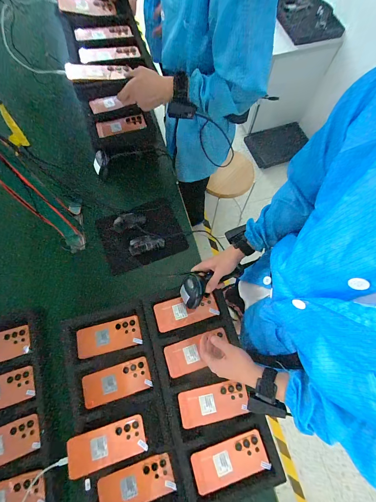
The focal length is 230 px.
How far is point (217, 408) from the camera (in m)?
0.577
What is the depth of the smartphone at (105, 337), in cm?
65.8
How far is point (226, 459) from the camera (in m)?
0.535
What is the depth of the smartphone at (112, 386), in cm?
61.7
